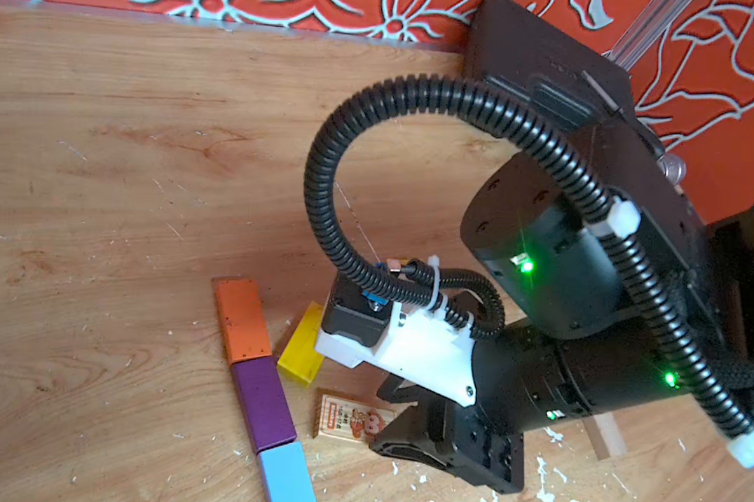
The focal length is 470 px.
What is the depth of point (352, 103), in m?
0.146
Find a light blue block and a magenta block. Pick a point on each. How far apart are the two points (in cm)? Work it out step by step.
Light blue block: pixel (291, 491), depth: about 30.9 cm
Magenta block: pixel (272, 430), depth: about 32.2 cm
Difference across the image: about 3.8 cm
Depth difference = 32.2 - 30.9 = 1.3 cm
Distance = sqrt(difference across the image^2 + depth difference^2) = sqrt(3.8^2 + 1.3^2) = 4.0 cm
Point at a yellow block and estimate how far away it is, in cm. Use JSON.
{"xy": [300, 360], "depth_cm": 35.1}
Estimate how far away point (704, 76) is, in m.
0.745
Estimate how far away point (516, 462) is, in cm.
26.4
